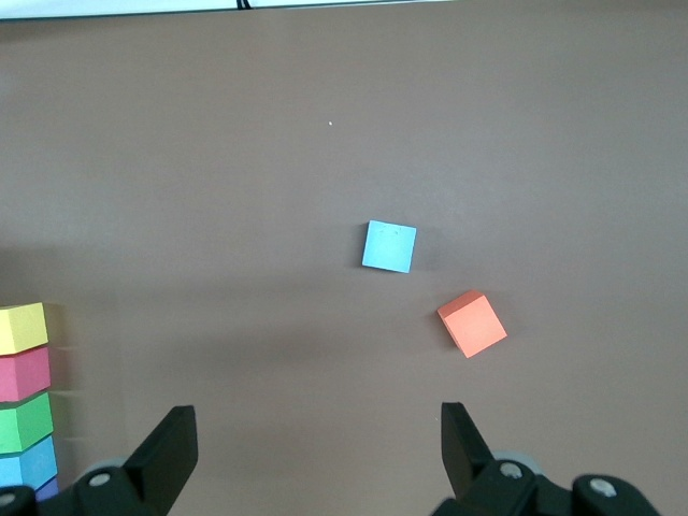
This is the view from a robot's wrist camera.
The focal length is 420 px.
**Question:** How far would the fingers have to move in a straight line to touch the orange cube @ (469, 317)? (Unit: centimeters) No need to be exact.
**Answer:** 41 centimetres.

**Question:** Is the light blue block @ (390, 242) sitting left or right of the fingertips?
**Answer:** Right.

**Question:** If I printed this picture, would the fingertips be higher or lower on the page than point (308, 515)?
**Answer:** Higher.

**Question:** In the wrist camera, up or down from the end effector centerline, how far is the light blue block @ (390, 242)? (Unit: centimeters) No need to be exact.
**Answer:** Up 4 centimetres.

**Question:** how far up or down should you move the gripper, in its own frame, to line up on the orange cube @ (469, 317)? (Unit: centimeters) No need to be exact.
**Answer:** Down 6 centimetres.

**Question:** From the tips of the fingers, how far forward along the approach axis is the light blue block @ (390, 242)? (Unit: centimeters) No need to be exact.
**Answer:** 38 centimetres.

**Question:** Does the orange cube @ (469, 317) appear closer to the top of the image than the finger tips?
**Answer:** Yes.

